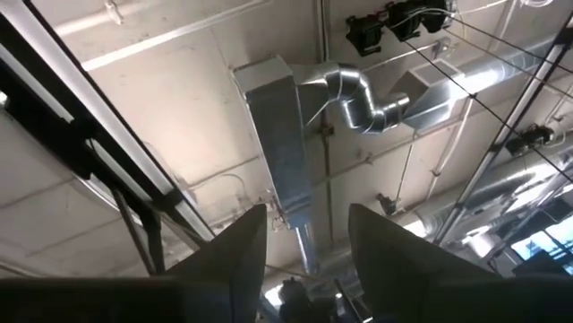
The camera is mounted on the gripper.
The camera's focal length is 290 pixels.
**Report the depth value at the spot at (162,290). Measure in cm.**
3.4 cm

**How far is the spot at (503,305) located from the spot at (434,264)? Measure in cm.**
2.1 cm

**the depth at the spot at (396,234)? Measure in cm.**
7.8 cm

